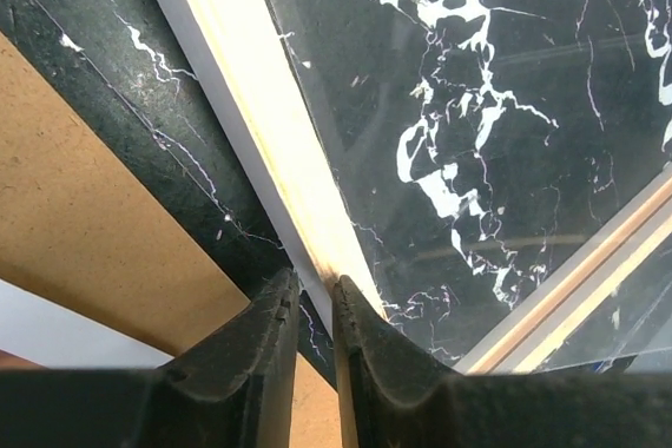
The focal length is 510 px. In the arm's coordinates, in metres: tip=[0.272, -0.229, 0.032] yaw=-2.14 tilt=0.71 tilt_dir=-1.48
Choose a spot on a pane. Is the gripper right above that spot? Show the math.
Pane: pixel (519, 61)
Spot straight below the gripper: (291, 261)
Offset right in the image ≈ 0.100 m
Offset up in the image ≈ 0.052 m
Image right, in the arm's axes = (cos(yaw), sin(yaw)) = (cos(-2.14), sin(-2.14)) = (-0.539, -0.842)
Image up, in the arm's axes = (-sin(yaw), cos(yaw)) = (0.842, -0.539)
Move = offset right × image right + offset up × image up = 0.100 × (-0.539, -0.842) + 0.052 × (0.842, -0.539) = (-0.010, -0.112) m
New position = tip + move = (0.272, -0.229) + (-0.010, -0.112) = (0.262, -0.341) m
Length of the move = √((-0.010)² + (-0.112)²) = 0.112 m
Lined up (within 0.02 m)? 0.112 ≥ 0.02, so no
